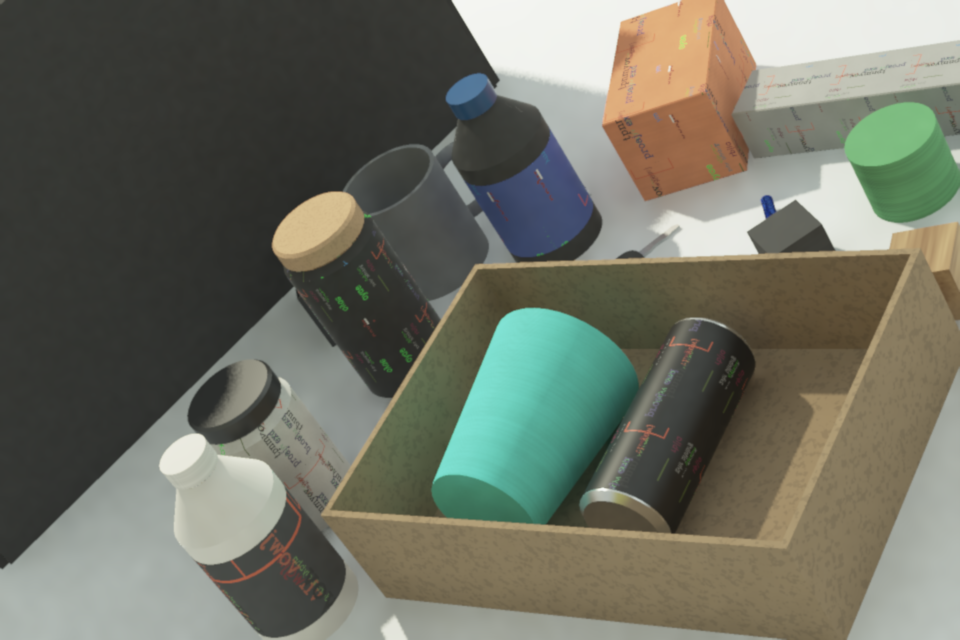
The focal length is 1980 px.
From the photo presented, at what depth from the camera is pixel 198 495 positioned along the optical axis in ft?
3.615

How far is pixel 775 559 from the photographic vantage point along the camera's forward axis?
93.5 centimetres

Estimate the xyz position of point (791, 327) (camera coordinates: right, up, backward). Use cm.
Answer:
(17.6, -0.4, -112.2)

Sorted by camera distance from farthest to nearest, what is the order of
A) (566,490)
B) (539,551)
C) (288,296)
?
(288,296) > (566,490) > (539,551)

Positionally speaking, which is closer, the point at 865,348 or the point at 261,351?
the point at 865,348

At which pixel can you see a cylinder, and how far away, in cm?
[903,162], 114.5 cm

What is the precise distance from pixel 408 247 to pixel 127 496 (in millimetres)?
260

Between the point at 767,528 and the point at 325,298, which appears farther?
the point at 325,298

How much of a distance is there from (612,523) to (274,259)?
1.536 ft

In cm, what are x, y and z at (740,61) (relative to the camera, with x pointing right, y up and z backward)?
(17.6, 17.5, -133.9)

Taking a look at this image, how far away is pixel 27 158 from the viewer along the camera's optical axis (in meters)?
1.310

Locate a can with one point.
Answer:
(670, 430)

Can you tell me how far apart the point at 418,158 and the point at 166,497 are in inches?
11.29

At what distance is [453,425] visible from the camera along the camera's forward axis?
1198 mm

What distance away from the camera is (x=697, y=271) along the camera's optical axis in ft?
3.683

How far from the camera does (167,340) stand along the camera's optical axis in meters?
1.404

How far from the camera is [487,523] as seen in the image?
1.039 metres

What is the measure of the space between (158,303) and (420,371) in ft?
0.960

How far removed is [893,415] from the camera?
100.7 cm
